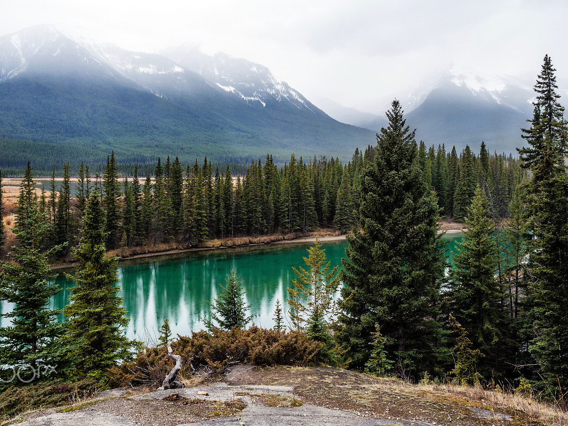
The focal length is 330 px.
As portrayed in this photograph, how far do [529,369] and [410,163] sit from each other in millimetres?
12538

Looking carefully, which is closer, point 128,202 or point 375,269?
point 375,269

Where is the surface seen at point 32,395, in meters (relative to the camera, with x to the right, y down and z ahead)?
(-5.91, 4.29, 7.60)

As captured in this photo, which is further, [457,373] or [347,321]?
[347,321]

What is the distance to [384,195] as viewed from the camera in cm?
1518

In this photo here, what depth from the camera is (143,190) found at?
220ft

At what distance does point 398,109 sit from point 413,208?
17.8 feet

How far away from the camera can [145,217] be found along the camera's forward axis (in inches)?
2391

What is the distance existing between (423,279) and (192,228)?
5529cm

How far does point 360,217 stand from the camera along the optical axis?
15615 millimetres

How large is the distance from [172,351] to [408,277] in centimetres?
955

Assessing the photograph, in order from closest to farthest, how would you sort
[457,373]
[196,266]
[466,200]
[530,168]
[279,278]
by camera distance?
[457,373], [530,168], [279,278], [196,266], [466,200]

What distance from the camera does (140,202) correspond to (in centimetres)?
6183

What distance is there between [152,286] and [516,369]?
1442 inches

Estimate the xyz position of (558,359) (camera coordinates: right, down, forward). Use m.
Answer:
(10.19, 5.45, 12.36)

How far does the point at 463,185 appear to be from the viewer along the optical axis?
79.3 metres

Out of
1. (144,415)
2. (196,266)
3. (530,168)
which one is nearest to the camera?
(144,415)

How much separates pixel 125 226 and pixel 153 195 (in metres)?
10.3

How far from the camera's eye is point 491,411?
20.3 ft

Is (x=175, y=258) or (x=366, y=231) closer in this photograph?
(x=366, y=231)

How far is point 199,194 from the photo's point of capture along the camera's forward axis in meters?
66.2

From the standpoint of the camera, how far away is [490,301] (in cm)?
1781

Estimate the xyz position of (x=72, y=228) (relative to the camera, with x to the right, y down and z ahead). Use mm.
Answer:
(-34775, 2602, 53224)
